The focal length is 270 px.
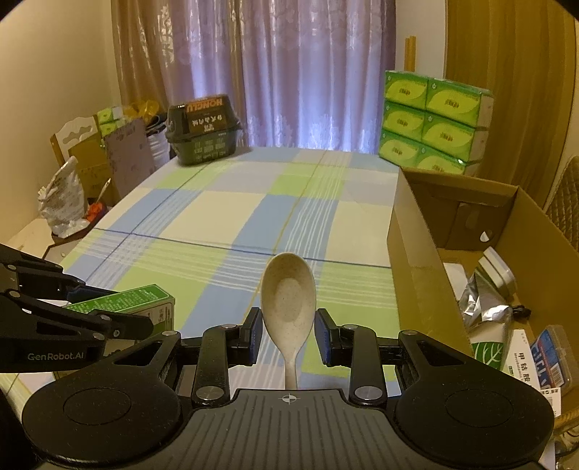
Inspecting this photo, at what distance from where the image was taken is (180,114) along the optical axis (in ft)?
1.885

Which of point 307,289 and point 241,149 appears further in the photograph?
point 241,149

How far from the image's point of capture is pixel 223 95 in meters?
0.611

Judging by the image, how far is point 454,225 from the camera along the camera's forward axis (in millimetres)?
354

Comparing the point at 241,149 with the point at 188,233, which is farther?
the point at 241,149

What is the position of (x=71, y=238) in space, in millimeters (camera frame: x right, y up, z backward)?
(-856, 47, -818)

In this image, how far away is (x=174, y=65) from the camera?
4.240ft

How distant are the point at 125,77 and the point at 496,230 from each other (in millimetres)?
2163

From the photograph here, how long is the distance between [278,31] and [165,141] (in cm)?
92.3

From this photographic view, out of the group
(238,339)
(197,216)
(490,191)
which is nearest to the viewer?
(238,339)

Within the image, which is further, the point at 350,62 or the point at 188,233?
the point at 350,62

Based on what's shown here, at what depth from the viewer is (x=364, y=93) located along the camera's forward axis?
1.259 metres

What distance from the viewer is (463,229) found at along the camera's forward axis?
35.5 cm

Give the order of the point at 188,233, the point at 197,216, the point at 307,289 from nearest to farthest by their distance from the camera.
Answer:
the point at 307,289 → the point at 188,233 → the point at 197,216

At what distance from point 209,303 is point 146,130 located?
143.7 cm

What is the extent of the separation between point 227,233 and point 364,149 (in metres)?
1.308

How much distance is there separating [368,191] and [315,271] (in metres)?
0.258

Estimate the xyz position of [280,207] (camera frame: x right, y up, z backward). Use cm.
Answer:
(-1.5, 7.9, -49.3)

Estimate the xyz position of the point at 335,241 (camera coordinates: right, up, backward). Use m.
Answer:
(0.072, 0.014, -0.411)

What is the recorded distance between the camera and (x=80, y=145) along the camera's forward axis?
0.933 meters

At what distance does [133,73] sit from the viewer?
4.468 ft

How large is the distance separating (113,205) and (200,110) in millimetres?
807

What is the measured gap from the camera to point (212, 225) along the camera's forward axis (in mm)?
458
